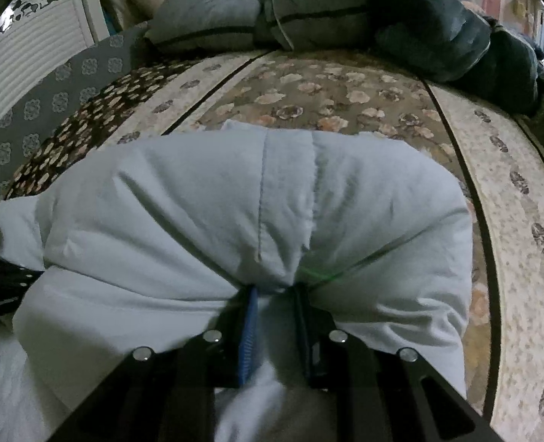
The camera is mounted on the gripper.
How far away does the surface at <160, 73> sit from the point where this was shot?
55.2 cm
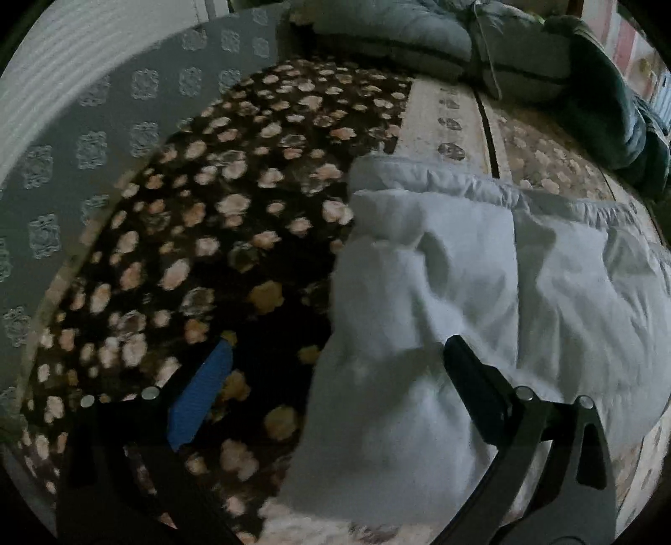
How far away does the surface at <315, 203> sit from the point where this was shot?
31.8 cm
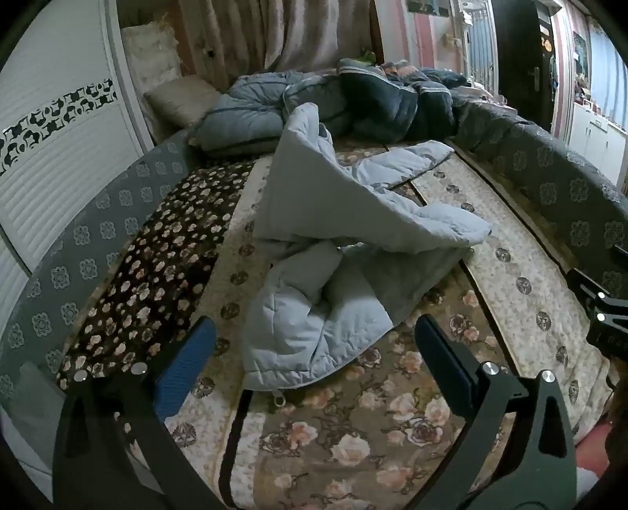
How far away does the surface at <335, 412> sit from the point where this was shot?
27.0 cm
